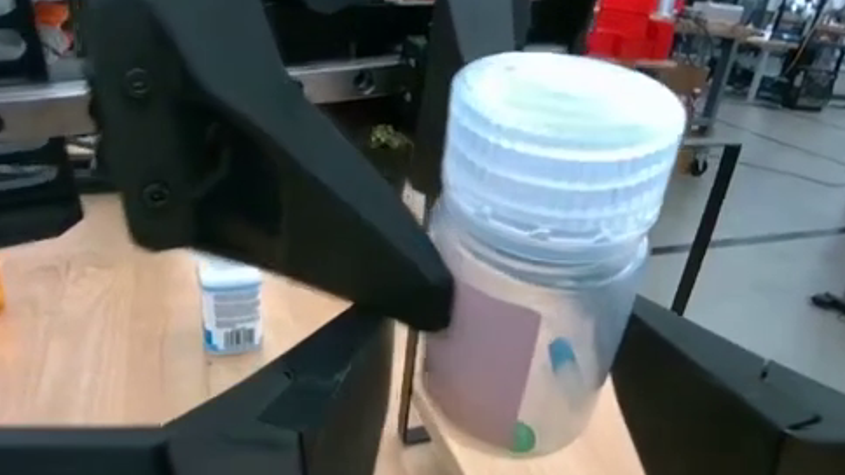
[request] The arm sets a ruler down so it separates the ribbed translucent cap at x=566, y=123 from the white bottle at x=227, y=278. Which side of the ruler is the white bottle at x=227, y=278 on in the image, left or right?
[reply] Left.
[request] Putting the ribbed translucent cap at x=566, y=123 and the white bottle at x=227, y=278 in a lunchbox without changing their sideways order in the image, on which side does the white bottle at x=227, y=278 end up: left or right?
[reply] Left.
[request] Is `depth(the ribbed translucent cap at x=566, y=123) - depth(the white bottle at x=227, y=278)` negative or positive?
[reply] Negative.
